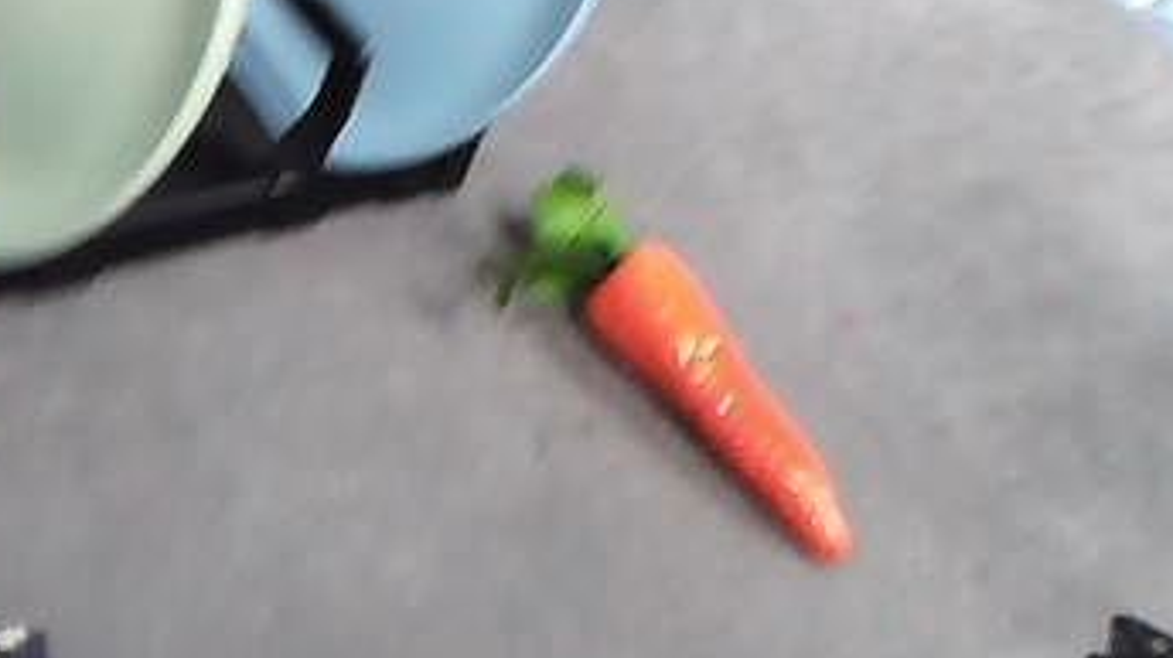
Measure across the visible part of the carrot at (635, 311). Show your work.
True span ≈ 14.3 cm
Edges: (531, 226), (824, 466)
Span in the image = √((824 - 531)² + (466 - 226)²) = 379 px
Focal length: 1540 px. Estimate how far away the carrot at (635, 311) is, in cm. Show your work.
Distance = focal length · true span / span in the image = 1540 · 14.3 / 379 = 58.1 cm
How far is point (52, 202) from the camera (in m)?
0.49
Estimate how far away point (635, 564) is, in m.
0.53
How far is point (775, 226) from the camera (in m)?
0.69
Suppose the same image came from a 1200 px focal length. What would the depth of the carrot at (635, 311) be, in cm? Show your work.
Distance = focal length · true span / span in the image = 1200 · 14.3 / 379 = 45.3 cm
